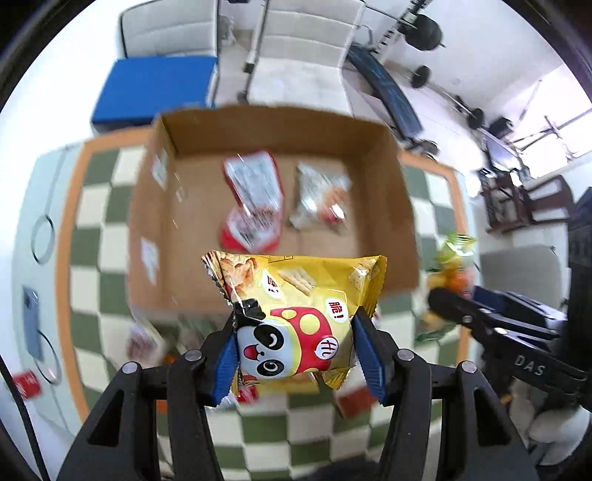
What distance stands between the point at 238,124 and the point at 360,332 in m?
0.29

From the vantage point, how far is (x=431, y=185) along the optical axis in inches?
16.82

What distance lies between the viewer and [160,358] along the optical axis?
0.25 m

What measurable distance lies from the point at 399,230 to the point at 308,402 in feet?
0.98

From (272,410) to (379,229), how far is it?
329 millimetres

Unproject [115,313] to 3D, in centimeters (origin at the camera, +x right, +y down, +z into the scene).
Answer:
(-28.7, 9.8, 26.5)

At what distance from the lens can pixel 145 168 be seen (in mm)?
216

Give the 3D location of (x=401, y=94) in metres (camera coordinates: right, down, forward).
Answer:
(0.745, -1.127, 1.222)

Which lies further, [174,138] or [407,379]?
[174,138]

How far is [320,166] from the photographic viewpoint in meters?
0.36

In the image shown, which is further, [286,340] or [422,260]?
[422,260]

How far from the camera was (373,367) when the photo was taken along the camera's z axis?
8.0 cm

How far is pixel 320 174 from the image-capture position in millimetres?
349

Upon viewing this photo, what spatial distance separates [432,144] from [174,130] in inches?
62.91

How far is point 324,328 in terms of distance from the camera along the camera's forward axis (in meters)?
0.10

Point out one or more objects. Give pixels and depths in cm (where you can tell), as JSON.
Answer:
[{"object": "silver packet", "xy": [320, 198], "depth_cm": 33.1}, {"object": "phone", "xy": [32, 326]}, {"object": "red-and-white packet", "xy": [254, 200], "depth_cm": 30.3}, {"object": "open cardboard box", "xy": [403, 237], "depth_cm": 27.6}, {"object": "yellow panda snack pack", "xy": [296, 315], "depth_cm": 10.2}]

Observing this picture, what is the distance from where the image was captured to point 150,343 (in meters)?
0.25
